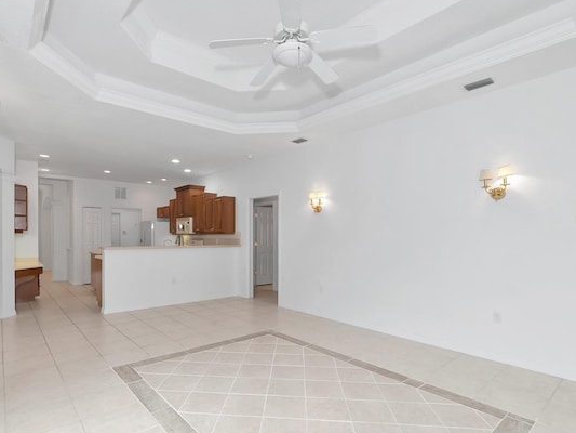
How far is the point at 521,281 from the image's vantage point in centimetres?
348

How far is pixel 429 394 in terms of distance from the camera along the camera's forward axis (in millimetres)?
2822

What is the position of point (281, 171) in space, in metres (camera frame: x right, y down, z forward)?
(-0.13, -0.83, 6.29)

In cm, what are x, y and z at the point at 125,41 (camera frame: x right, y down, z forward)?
(-145, -155, 294)

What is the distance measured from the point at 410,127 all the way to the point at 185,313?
439 centimetres

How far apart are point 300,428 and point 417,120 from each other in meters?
3.64

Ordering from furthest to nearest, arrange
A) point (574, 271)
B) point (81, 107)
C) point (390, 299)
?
point (390, 299)
point (81, 107)
point (574, 271)

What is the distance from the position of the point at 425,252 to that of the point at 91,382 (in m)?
3.77

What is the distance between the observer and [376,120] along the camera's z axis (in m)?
4.53

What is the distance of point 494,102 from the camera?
370 centimetres

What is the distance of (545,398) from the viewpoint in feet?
9.20

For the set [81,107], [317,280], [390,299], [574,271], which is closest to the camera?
[574,271]

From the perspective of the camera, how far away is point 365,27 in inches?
91.9

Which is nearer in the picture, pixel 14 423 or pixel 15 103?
pixel 14 423

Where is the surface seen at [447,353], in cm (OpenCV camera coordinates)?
(174, 150, 380)

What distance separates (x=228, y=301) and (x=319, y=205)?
2718 mm

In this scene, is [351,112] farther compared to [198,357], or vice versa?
[351,112]

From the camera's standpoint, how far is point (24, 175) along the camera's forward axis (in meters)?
6.41

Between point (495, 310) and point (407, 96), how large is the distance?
2419mm

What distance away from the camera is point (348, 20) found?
3159 millimetres

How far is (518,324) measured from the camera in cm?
348

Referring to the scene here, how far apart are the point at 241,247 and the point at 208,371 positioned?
13.6 ft

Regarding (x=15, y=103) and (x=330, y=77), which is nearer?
(x=330, y=77)
